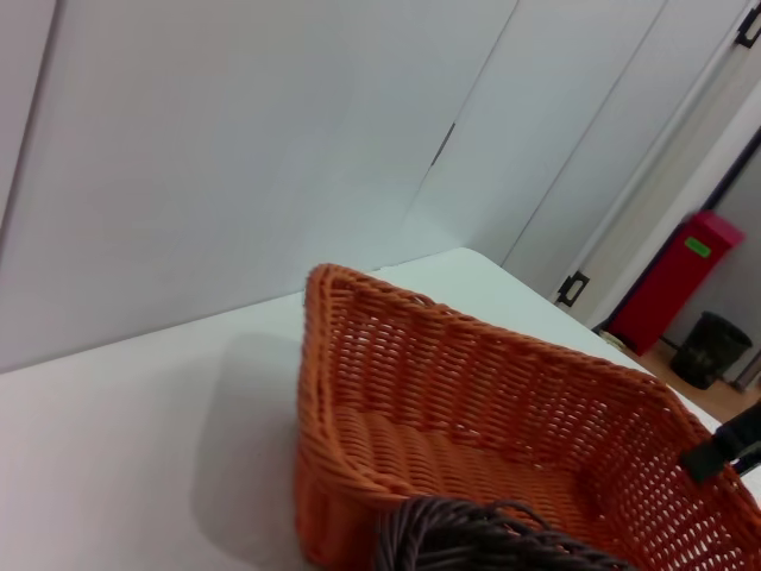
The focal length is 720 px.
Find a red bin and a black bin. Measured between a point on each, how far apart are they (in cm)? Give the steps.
Red bin: pixel (679, 280), depth ~ 298.6 cm
Black bin: pixel (711, 349), depth ~ 308.8 cm
Difference in the image plane ~ 34.0 cm
Depth difference = 308.8 - 298.6 = 10.2 cm
Distance = sqrt(difference in the image plane**2 + depth difference**2) = sqrt(34.0**2 + 10.2**2) = 35.5 cm
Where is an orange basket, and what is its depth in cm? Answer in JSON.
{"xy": [475, 416], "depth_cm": 54.5}
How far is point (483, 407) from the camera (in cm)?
54.3
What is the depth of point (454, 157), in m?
0.704
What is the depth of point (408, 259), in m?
0.805
